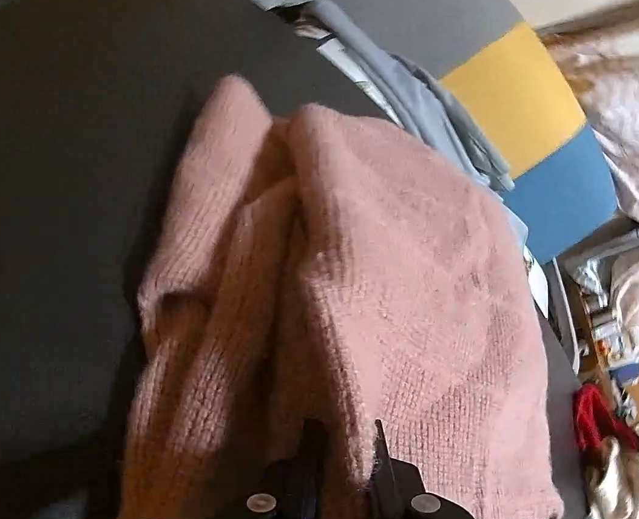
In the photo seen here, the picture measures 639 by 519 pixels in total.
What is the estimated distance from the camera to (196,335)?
14.2cm

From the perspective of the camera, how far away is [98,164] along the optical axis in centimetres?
17.1

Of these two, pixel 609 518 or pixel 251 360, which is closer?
pixel 251 360

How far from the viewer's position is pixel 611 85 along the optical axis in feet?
2.78

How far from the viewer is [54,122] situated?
16.0 cm

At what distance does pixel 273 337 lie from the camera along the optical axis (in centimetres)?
13.8

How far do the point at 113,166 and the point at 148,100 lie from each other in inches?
2.57

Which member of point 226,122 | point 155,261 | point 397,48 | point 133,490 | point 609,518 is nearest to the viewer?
point 133,490

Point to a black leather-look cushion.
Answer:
[7,197]

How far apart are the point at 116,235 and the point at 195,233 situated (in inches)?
1.66

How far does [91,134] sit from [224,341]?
14.4 centimetres

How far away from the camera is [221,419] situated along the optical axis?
0.389ft

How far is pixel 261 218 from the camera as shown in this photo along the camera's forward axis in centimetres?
16.5

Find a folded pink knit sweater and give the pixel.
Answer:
(389, 294)

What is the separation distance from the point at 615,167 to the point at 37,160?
4.962 ft

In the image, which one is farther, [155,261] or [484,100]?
[484,100]

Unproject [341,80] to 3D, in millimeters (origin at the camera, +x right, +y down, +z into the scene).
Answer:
(25, -230, 443)

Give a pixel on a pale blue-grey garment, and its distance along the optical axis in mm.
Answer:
[420, 94], 790 mm

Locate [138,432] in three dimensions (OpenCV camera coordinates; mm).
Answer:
(-68, 60, 117)

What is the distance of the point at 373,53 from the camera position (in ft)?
2.48
